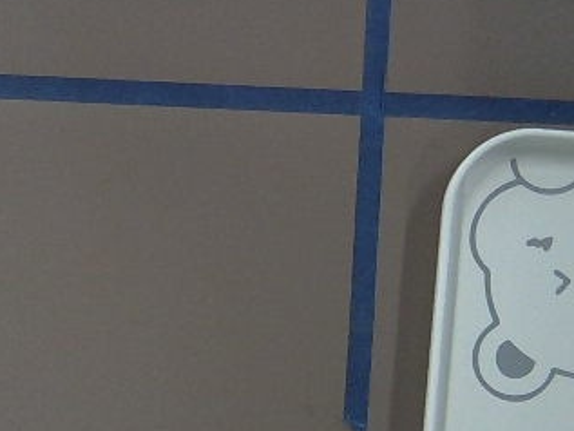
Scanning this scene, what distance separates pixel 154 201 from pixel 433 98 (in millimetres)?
121

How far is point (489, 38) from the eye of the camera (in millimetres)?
356

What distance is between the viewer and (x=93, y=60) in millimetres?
339

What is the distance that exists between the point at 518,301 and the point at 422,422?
6.3 cm

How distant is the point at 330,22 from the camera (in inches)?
13.74

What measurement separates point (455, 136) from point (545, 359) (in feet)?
0.324

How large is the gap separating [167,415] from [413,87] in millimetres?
168

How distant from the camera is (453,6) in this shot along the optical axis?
0.354m

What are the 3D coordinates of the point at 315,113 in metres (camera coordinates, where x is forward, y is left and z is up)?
(0.349, -0.011, 0.042)

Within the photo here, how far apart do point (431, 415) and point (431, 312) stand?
4.2cm

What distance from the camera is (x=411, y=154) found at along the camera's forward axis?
1.156 ft

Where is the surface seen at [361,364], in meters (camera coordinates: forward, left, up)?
(0.350, -0.030, -0.062)

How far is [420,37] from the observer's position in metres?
0.353

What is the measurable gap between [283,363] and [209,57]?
0.129 m

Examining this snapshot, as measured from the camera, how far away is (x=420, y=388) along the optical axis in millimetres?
353

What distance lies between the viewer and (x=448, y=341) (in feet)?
1.153

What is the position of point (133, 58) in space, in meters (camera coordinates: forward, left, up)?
(0.341, 0.063, 0.064)

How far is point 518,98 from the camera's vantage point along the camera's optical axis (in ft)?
1.171
